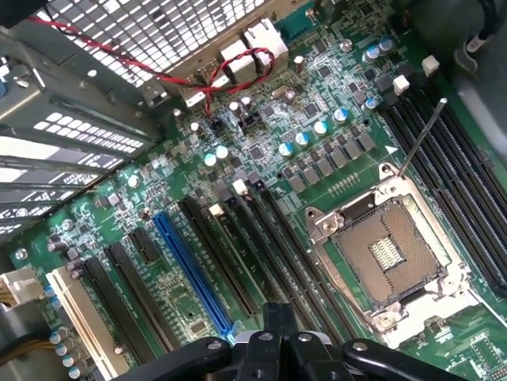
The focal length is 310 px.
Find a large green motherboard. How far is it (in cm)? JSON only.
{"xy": [158, 231], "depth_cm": 20.8}
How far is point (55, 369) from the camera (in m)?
0.216
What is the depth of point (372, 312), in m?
0.204
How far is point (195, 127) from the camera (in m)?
0.202
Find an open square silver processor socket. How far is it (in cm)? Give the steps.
Location: (389, 251)
Edges: (352, 199), (429, 322)
Apparent size = √((429 - 352)² + (322 - 199)²) = 145 px
Actual size ≈ 9.0 cm
Depth = focal length × actual size / apparent size = 310 × 9.0 / 145 = 19.2 cm
